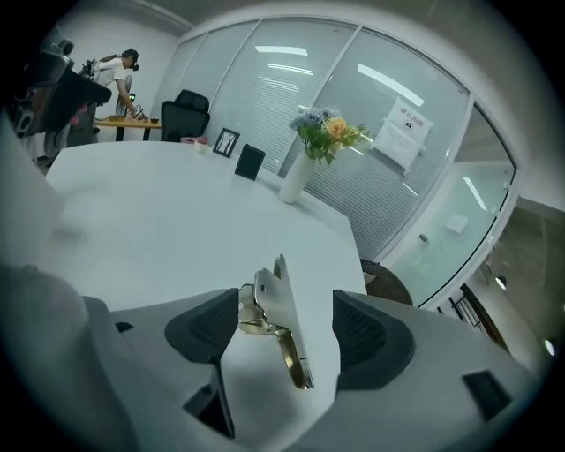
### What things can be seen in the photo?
A gripper, a shiny metal object, a white table, flowers in a vase, a picture frame, a dark box, chairs and a person

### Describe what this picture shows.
A gripper holds a shiny metal object over a white table in a room with glass partitions, with a vase of flowers on the table and a person working in the background.

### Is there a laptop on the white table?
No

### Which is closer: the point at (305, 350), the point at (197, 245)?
The point at (305, 350)

